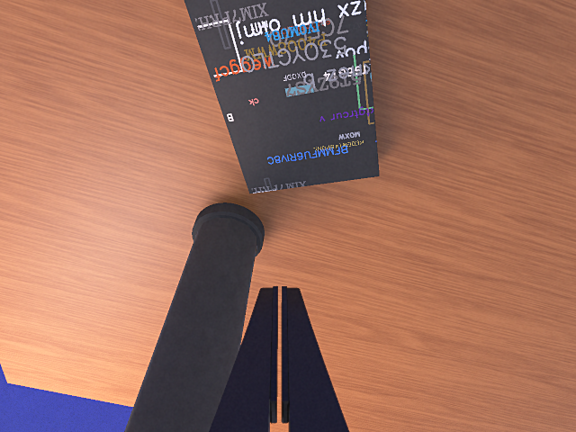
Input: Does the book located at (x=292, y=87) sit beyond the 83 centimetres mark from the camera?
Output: No
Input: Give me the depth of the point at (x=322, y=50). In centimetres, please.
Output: Roughly 33.6 centimetres
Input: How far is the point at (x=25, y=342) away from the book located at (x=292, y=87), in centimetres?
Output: Roughly 70.0 centimetres
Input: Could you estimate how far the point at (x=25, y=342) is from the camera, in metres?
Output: Roughly 0.726 metres
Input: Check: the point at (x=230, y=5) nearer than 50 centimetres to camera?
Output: Yes
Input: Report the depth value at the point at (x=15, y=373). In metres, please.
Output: Roughly 0.808 metres
